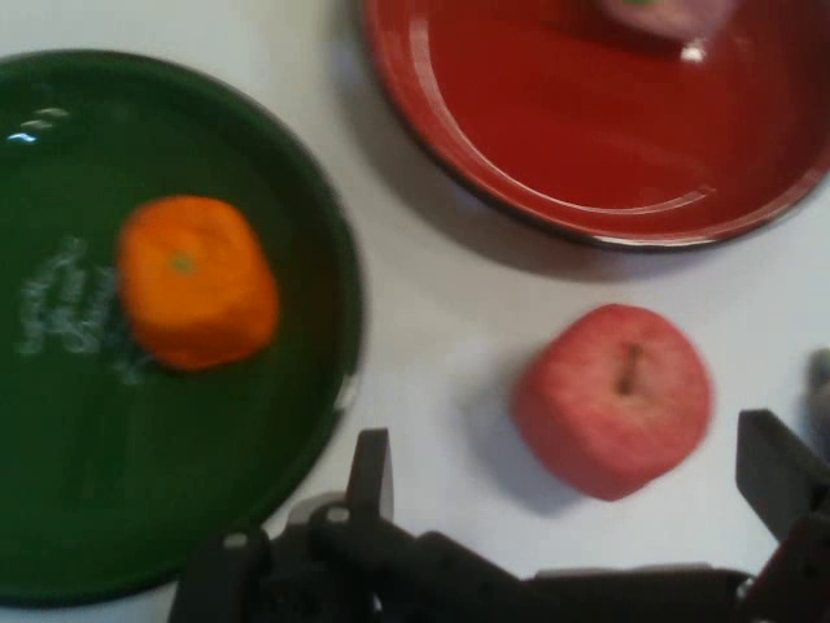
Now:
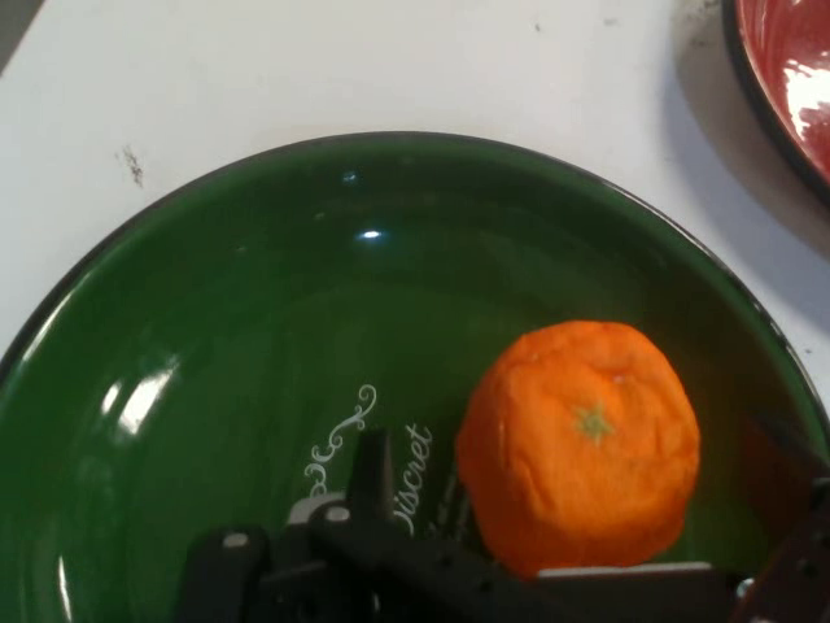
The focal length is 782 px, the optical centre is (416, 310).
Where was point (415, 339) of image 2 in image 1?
[117, 207]
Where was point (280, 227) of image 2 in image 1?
[14, 121]
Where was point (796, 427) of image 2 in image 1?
[342, 273]
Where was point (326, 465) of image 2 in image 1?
[44, 291]
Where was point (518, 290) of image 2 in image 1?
[196, 174]
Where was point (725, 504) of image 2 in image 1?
[306, 321]
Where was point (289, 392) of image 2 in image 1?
[19, 241]
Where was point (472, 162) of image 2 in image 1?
[155, 79]
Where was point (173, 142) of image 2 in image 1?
out of view
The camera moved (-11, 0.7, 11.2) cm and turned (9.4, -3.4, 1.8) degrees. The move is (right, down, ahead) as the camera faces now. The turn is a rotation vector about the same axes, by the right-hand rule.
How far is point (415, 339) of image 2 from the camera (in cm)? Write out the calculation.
In image 1: (117, 207)
Lens distortion: small
Without the rotation = (117, 207) rotated by (-9.4, 3.4, -1.8) degrees = (170, 345)
Shift in x = 170 - 415 = -245 px
Pixels from centre = 170 - 416 = -246 px
Depth = (focal length * move right - pixels from centre * move ahead) / shift = (782 * (-11) - (-246) * 11.2) / (-245) = (-8602 - (-2755.2)) / (-245) = -5846.8 / (-245) = 23.9 cm
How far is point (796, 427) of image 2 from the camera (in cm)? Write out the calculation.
In image 1: (342, 273)
Lens distortion: small
Without the rotation = (342, 273) rotated by (-9.4, 3.4, -1.8) degrees = (389, 403)
Shift in x = 389 - 796 = -407 px
Pixels from centre = 389 - 416 = -27 px
Depth = (focal length * move right - pixels from centre * move ahead) / shift = (782 * (-11) - (-27) * 11.2) / (-407) = (-8602 - (-302.4)) / (-407) = -8299.6 / (-407) = 20.4 cm
